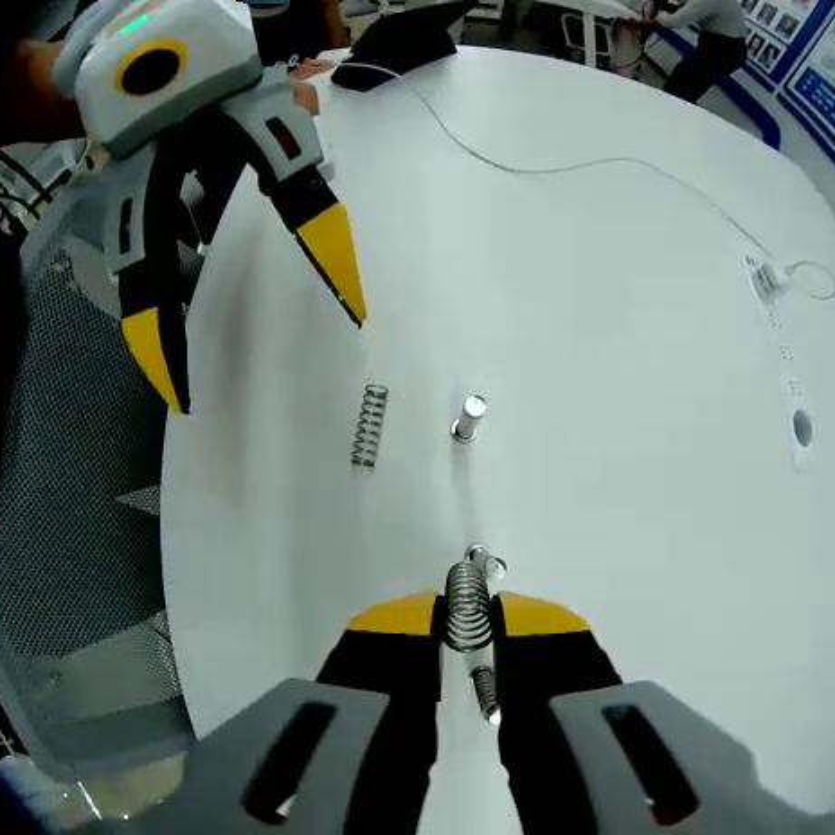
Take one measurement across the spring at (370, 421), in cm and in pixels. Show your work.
True span ~ 5.1 cm
Edge pixels: (363, 464), (376, 386)
Span in pixels = sqrt((376 - 363)**2 + (464 - 386)**2) = 79 px
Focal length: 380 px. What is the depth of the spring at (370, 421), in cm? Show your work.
Depth = focal length * true span / span in pixels = 380 * 5.1 / 79 = 24.5 cm
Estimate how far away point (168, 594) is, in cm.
18.9
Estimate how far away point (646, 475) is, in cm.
25.7
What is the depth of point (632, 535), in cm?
24.4
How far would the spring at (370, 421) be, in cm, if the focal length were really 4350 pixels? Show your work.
Depth = focal length * true span / span in pixels = 4350 * 5.1 / 79 = 280.8 cm
